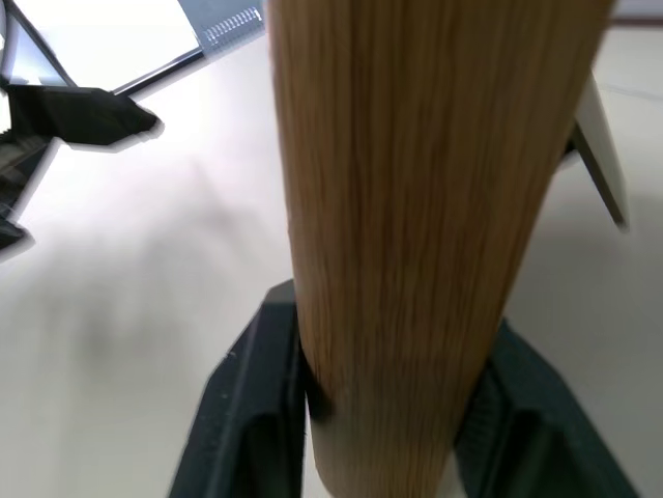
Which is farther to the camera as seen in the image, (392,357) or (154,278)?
(154,278)

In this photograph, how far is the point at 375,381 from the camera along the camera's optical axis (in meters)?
0.06

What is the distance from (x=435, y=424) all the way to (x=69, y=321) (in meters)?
0.23

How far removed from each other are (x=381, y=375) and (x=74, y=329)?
0.716 feet

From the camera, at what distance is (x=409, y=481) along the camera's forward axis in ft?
0.27

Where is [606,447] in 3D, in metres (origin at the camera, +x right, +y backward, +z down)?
(0.040, -0.057, 0.028)

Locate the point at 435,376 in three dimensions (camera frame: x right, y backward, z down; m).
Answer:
(0.016, -0.061, 0.019)

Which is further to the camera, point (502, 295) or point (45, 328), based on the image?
point (45, 328)

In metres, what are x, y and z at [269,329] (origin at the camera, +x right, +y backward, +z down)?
(-0.009, -0.067, 0.013)

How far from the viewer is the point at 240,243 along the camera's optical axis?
23.1cm

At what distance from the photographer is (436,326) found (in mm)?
55

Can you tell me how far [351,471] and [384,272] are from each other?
0.163 feet

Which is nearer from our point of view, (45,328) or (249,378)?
(249,378)

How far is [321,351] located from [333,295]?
1.1cm

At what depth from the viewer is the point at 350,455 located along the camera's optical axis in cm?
7.6

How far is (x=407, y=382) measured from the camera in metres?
0.06

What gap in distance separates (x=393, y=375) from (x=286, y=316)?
0.067 feet

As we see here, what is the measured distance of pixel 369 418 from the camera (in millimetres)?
67

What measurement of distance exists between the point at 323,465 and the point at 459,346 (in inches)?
1.90

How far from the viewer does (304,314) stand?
0.06 m

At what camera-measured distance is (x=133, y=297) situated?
0.23 meters
